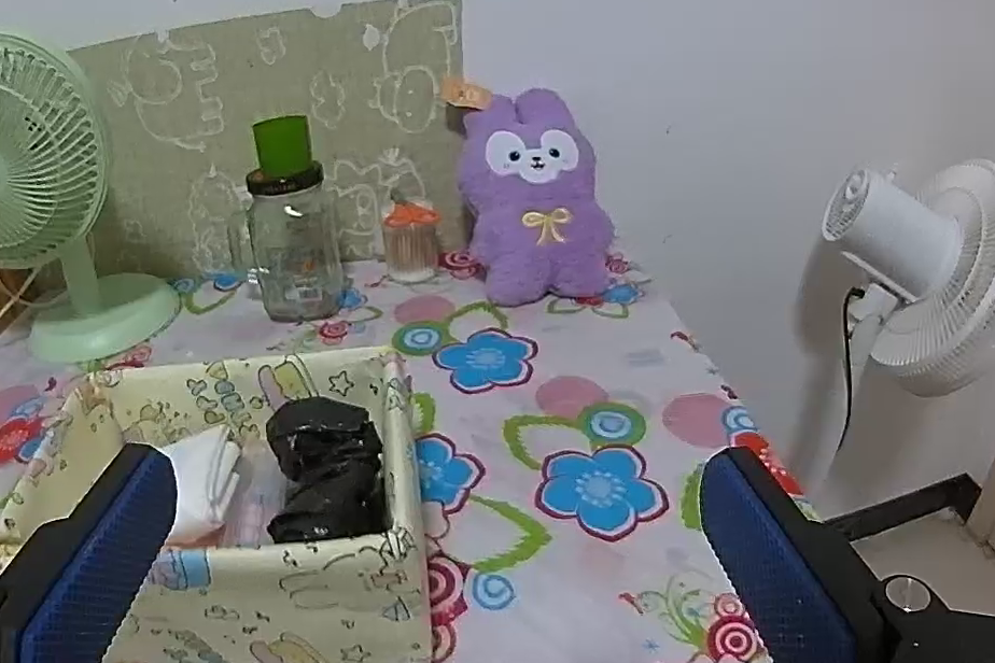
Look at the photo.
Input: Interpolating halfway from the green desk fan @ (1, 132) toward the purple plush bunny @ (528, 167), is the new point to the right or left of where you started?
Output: Right
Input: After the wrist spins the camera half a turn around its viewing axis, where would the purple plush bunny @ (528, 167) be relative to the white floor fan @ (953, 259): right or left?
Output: Right
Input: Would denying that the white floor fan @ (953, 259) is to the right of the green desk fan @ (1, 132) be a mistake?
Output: Yes
